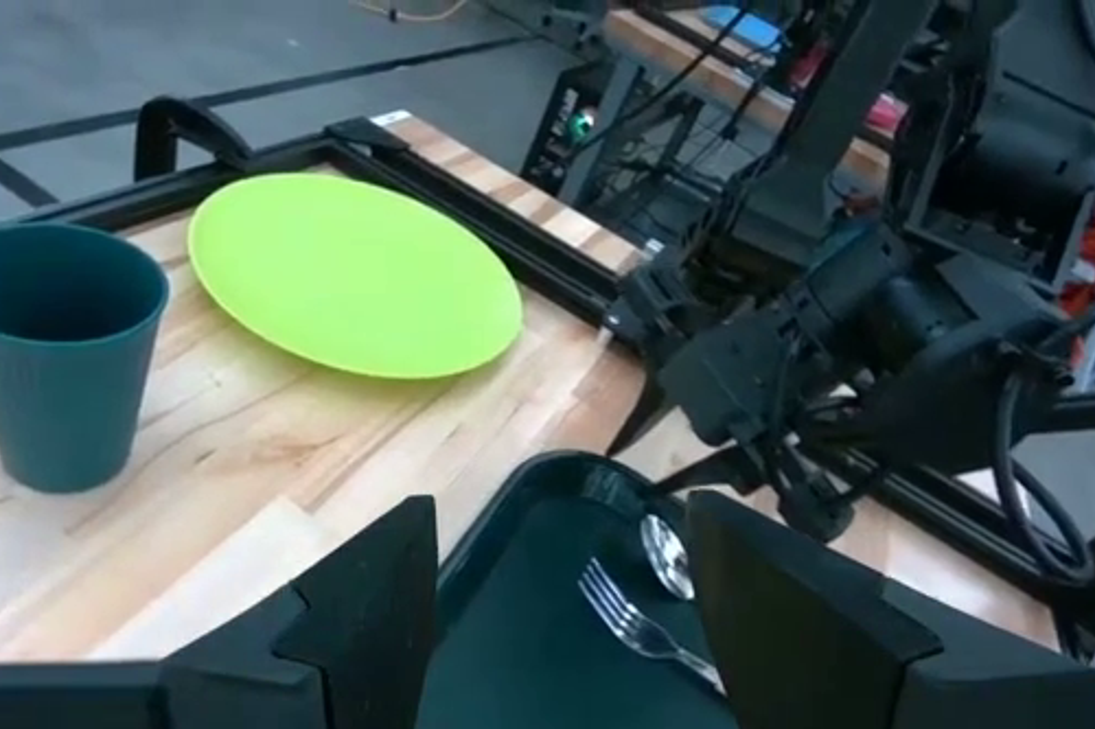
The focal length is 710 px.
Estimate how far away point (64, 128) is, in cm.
204.4
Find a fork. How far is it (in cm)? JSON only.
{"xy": [647, 638], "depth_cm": 39.5}
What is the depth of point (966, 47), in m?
0.31
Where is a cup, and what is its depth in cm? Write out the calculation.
Position in the image: (47, 287)
Opposite edges: (26, 223), (122, 467)
Size in pixels = √((122 − 26)² + (467 − 223)²) = 262 px
Physical size ≈ 12.0 cm
Depth = focal length × physical size ÷ size in pixels = 710 × 12.0 ÷ 262 = 32.5 cm
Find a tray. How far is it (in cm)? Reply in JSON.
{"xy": [555, 710], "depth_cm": 34.7}
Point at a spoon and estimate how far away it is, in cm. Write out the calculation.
Position in the image: (666, 550)
Opposite edges: (647, 515), (689, 599)
Size in pixels = √((689 − 647)² + (599 − 515)²) = 94 px
Physical size ≈ 5.7 cm
Depth = focal length × physical size ÷ size in pixels = 710 × 5.7 ÷ 94 = 43.1 cm
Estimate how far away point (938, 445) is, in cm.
29.4
